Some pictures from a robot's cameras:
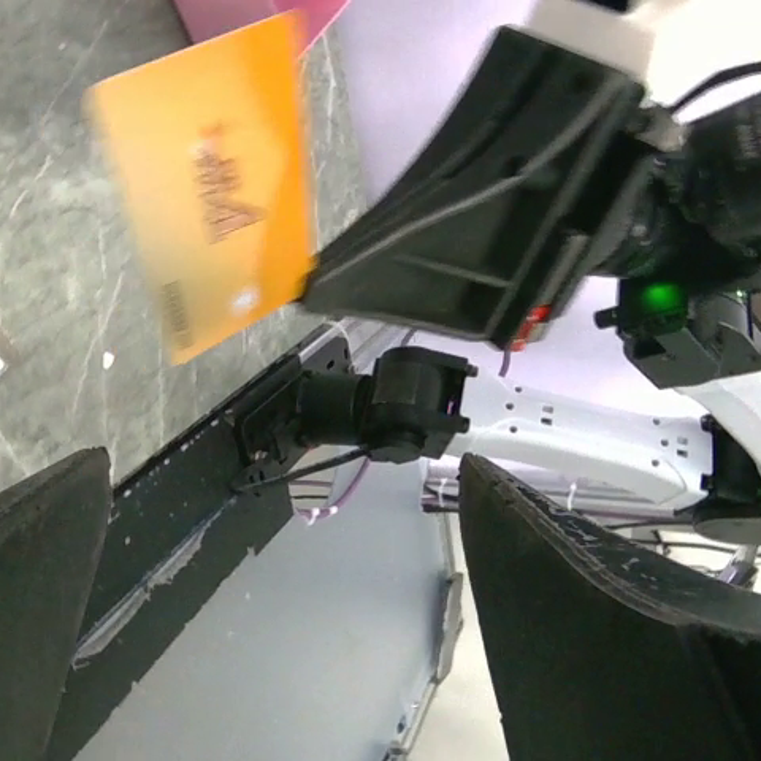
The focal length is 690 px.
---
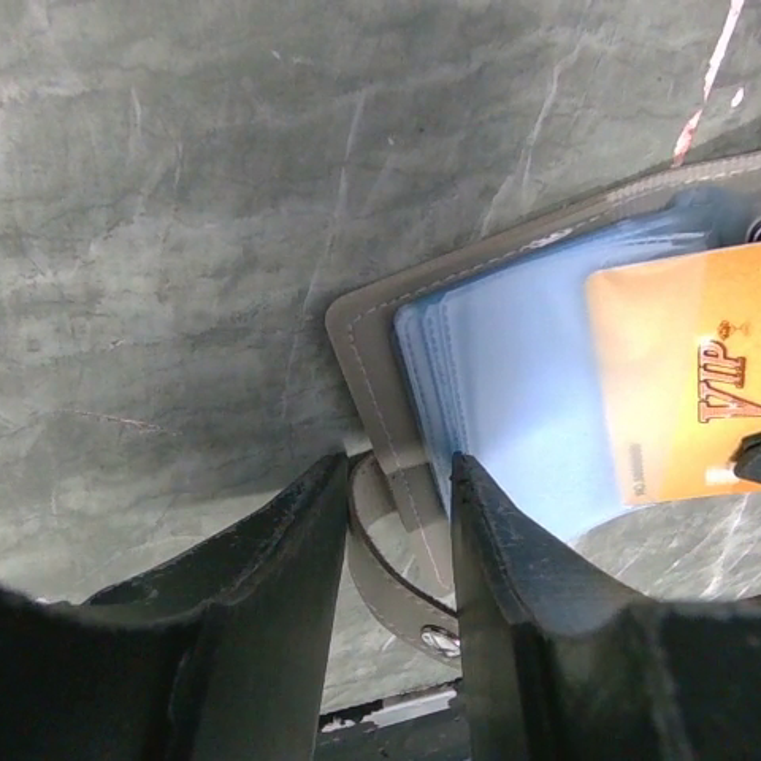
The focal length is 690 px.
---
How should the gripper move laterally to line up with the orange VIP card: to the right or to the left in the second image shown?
right
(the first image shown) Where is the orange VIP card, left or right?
left
